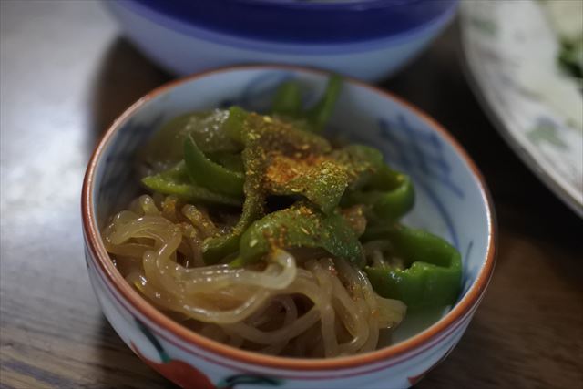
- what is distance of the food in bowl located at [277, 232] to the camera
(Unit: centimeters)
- Close to 25.5 centimeters.
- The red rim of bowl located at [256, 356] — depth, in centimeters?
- I'd say 22.9 centimeters.
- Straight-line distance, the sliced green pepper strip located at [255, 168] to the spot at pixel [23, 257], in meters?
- roughly 0.079 meters
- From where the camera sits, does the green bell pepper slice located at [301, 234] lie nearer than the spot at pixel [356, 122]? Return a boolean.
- true
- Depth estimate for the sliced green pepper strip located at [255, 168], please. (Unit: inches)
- It's 10.9 inches away.
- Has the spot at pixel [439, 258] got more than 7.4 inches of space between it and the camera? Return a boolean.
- true
